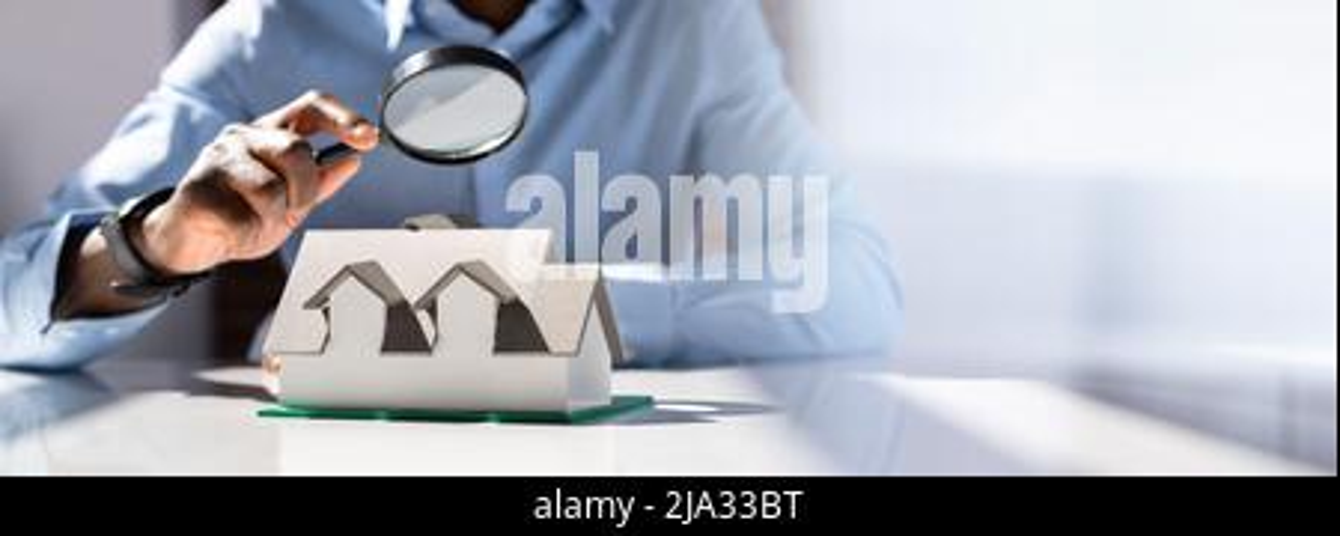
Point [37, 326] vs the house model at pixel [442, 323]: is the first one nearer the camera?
no

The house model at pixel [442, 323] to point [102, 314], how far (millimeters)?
~473 millimeters

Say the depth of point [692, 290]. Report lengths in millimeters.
It's 1835 millimeters away.

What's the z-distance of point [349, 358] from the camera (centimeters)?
136.1 centimeters from the camera.

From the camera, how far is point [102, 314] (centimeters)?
That's 173.4 centimeters.

